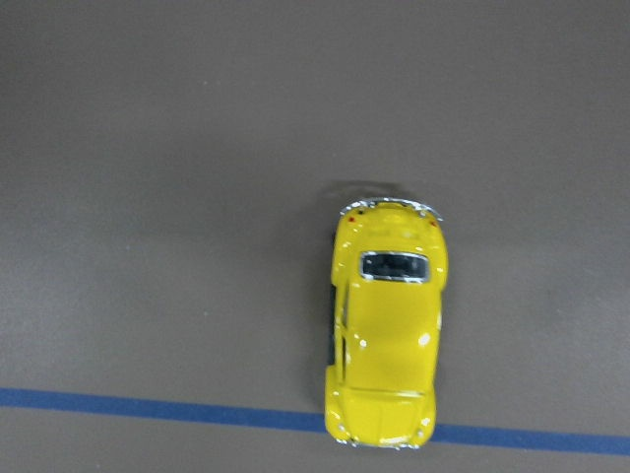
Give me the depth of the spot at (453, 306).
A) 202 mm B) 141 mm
A

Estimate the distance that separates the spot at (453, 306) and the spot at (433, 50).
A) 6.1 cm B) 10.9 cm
B

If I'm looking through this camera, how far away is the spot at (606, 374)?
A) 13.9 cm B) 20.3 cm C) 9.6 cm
B

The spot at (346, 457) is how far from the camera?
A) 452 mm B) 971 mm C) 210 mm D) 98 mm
C

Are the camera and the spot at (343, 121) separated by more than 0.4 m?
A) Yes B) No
B

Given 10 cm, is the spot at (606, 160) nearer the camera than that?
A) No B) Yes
A

